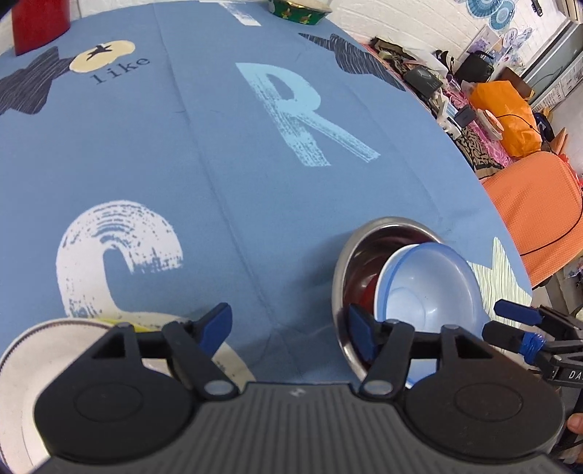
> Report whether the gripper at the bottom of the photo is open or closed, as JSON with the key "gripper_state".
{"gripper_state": "open"}
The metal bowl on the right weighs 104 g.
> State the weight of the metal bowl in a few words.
104 g
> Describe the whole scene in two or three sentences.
A black gripper reaches over a table covered with a blue cloth printed with white and dark designs. A light-coloured bowl sits tilted inside a metal bowl on the right, and white dishware is at the lower left. An orange chair and a pile of assorted belongings are in the background.
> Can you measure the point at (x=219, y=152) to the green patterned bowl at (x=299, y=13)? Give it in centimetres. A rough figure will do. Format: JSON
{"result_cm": 47}
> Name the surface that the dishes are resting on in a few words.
A table with a printed blue cloth
